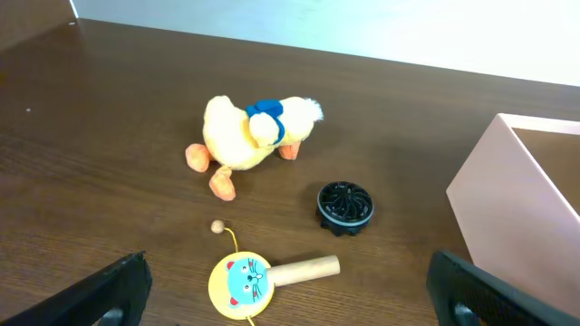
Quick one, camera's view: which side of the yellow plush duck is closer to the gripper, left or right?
Right

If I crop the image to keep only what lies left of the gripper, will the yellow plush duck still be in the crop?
Yes

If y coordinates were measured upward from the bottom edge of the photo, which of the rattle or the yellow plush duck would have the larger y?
The yellow plush duck

